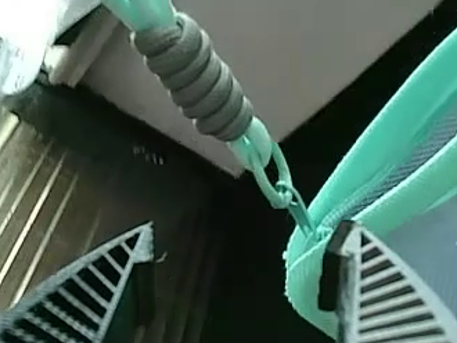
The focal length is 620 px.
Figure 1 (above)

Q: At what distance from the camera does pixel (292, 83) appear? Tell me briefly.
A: About 77.8cm from the camera.
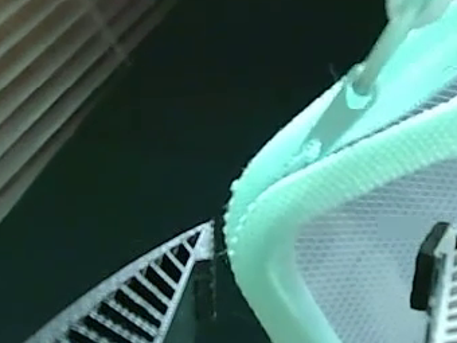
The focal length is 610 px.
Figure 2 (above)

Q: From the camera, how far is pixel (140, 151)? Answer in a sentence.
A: Its depth is about 55.6cm.
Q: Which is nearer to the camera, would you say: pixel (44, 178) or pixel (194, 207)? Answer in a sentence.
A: Pixel (194, 207) is closer.
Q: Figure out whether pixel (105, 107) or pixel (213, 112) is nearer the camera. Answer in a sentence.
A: Pixel (213, 112) is closest.
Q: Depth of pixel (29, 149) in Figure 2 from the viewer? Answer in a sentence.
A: Its depth is about 62.4cm.
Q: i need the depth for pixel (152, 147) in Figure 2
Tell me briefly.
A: About 55.2cm from the camera.
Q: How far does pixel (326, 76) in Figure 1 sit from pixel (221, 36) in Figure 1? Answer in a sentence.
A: It comes to 13.5cm.
